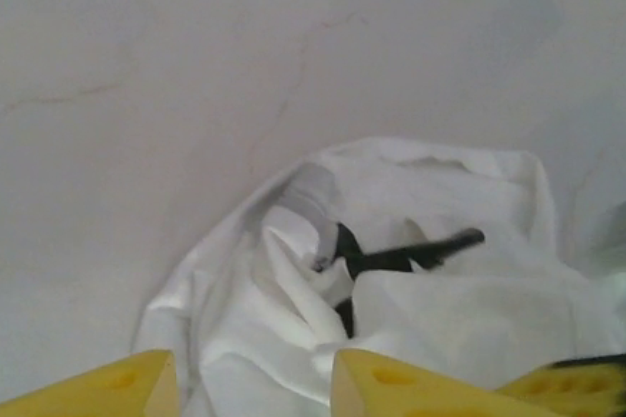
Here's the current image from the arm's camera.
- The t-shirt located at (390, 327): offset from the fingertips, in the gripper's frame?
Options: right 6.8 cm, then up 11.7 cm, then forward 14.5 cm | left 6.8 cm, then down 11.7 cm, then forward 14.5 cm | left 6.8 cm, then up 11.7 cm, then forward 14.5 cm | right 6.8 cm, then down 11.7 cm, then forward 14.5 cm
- right 6.8 cm, then down 11.7 cm, then forward 14.5 cm
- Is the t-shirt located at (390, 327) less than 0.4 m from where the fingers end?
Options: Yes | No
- Yes
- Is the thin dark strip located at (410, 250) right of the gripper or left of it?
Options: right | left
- right
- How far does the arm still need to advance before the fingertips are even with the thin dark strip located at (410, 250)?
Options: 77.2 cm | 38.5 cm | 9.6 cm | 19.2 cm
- 19.2 cm
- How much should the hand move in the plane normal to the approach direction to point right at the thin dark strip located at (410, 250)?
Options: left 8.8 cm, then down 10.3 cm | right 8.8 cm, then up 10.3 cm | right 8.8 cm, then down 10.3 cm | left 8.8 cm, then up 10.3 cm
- right 8.8 cm, then down 10.3 cm
